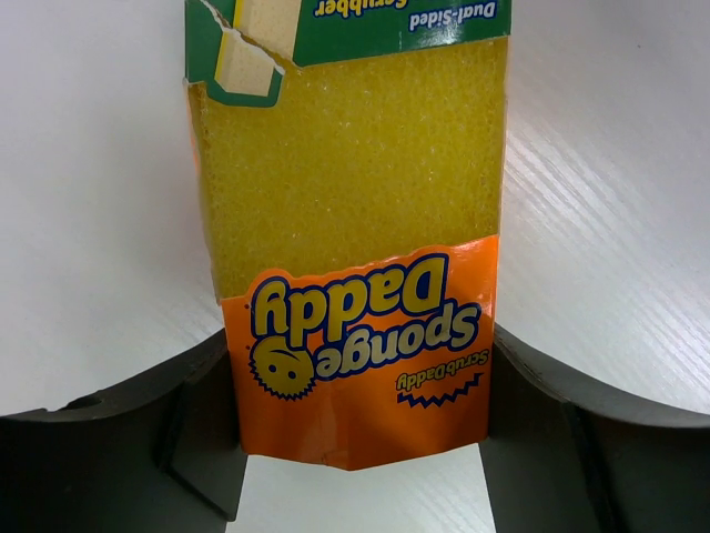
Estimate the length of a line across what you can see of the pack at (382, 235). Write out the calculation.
Actual span: about 6.6 cm
Edge pixels: (205, 235), (498, 235)
Span in pixels = 498 - 205 = 293 px
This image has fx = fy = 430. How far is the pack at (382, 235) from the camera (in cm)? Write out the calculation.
Distance = focal length * actual span / span in pixels = 430 * 6.6 / 293 = 9.7 cm
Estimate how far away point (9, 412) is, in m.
0.160
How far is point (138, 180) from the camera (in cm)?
14.3
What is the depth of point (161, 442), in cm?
7.6
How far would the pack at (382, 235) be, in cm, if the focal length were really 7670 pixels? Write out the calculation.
Distance = focal length * actual span / span in pixels = 7670 * 6.6 / 293 = 172.8 cm
